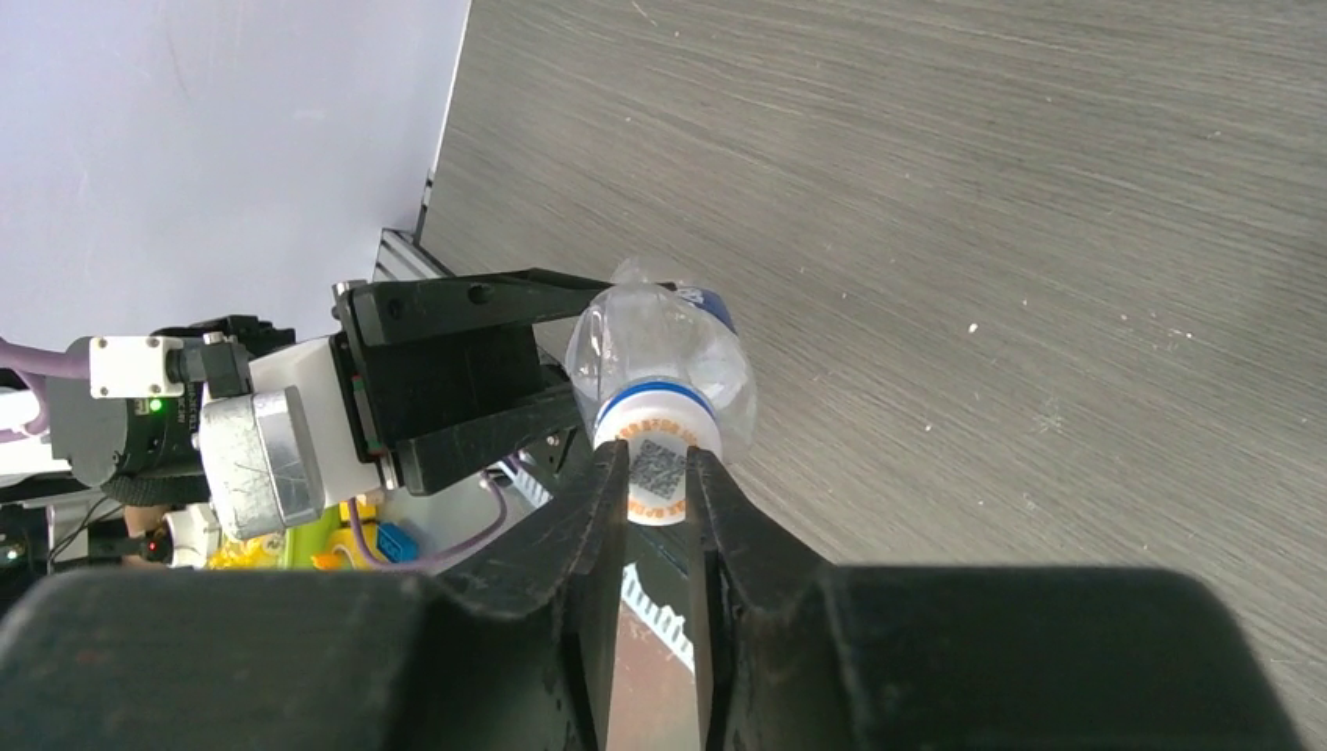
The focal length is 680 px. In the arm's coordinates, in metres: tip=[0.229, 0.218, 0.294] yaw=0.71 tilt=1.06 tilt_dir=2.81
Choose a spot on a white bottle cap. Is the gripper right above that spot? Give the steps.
White bottle cap: pixel (656, 415)
Spot straight below the gripper: (664, 452)
Offset right in the image ≈ -0.005 m
Offset up in the image ≈ 0.008 m
Image right, in the arm's axes = (cos(yaw), sin(yaw)) = (cos(0.71), sin(0.71)) = (0.758, 0.652)
Image up, in the arm's axes = (-sin(yaw), cos(yaw)) = (-0.652, 0.758)
Move = offset right × image right + offset up × image up = -0.005 × (0.758, 0.652) + 0.008 × (-0.652, 0.758) = (-0.009, 0.003) m
New position = tip + move = (0.229, 0.218) + (-0.009, 0.003) = (0.220, 0.221) m
Distance to move = √((-0.009)² + 0.003²) = 0.009 m
Lined up (within 0.02 m)? 0.009 < 0.02, so yes
